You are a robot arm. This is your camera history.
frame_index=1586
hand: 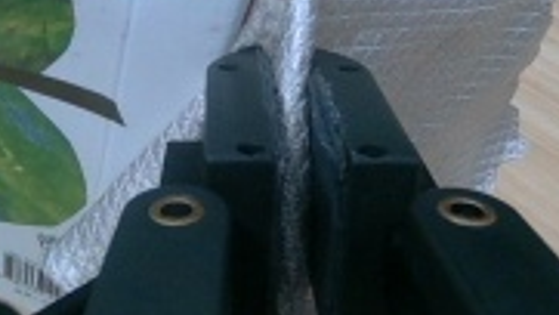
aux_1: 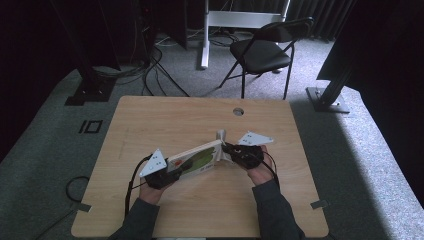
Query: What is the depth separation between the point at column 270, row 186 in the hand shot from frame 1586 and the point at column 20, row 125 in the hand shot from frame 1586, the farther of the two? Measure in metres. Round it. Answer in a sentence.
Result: Taking the point at column 270, row 186 in the hand shot from frame 1586 as the reference, the point at column 20, row 125 in the hand shot from frame 1586 is farther away by 0.08 metres.
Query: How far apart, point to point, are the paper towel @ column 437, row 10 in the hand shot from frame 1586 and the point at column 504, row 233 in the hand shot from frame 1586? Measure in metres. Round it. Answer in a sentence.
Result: The actual distance between the paper towel @ column 437, row 10 in the hand shot from frame 1586 and the point at column 504, row 233 in the hand shot from frame 1586 is close to 0.06 metres.
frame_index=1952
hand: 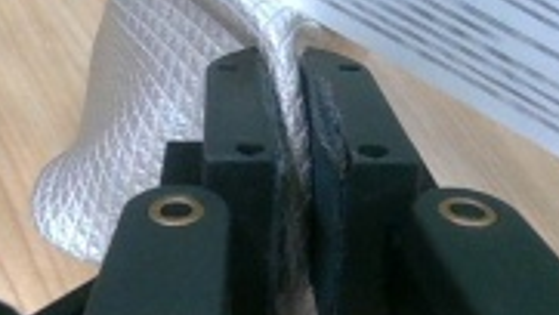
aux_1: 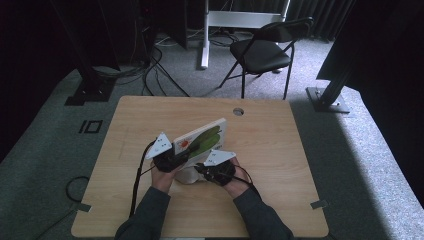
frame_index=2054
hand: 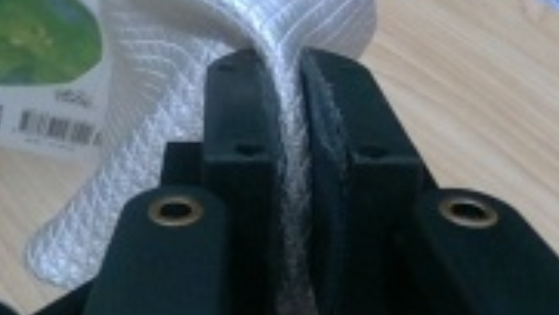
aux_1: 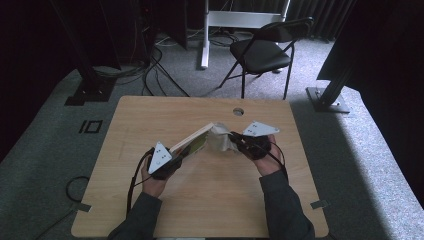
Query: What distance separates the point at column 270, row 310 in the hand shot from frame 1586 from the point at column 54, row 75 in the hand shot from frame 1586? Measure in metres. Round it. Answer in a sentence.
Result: distance from the point at column 270, row 310 in the hand shot from frame 1586 to the point at column 54, row 75 in the hand shot from frame 1586 is roughly 0.08 metres
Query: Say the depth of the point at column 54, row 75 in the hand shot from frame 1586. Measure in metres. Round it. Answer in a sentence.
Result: The camera sees the point at column 54, row 75 in the hand shot from frame 1586 at a depth of 0.14 metres.
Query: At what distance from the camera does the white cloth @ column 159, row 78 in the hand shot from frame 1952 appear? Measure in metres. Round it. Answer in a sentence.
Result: The camera sees the white cloth @ column 159, row 78 in the hand shot from frame 1952 at a depth of 0.13 metres.
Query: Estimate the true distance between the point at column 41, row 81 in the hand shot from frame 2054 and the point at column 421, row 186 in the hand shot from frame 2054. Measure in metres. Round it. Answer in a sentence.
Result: Measured point to point, the point at column 41, row 81 in the hand shot from frame 2054 and the point at column 421, row 186 in the hand shot from frame 2054 are 0.14 metres apart.
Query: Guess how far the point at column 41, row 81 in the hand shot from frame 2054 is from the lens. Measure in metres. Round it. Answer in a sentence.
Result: The image puts the point at column 41, row 81 in the hand shot from frame 2054 at a depth of 0.19 metres.
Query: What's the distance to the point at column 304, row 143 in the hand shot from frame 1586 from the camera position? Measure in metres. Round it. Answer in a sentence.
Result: The camera is separated from the point at column 304, row 143 in the hand shot from frame 1586 by 0.09 metres.
